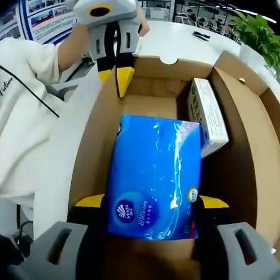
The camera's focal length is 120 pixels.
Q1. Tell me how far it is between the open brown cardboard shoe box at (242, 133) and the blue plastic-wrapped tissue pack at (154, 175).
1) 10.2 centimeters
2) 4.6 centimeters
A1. 1

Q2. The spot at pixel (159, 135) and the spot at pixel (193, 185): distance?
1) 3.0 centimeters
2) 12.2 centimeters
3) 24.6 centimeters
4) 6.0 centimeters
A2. 4

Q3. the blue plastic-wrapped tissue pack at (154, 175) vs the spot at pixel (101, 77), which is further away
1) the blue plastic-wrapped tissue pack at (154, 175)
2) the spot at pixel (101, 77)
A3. 2

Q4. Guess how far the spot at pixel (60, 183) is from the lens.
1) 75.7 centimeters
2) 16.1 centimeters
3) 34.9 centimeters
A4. 2

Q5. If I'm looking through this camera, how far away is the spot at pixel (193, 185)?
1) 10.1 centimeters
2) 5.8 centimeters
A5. 1

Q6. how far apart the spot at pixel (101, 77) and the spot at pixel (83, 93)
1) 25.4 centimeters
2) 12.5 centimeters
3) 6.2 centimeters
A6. 2

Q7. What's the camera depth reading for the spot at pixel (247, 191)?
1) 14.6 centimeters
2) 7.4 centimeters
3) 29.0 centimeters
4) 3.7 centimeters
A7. 2

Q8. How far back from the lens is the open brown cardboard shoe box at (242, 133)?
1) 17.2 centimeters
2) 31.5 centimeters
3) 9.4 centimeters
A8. 3

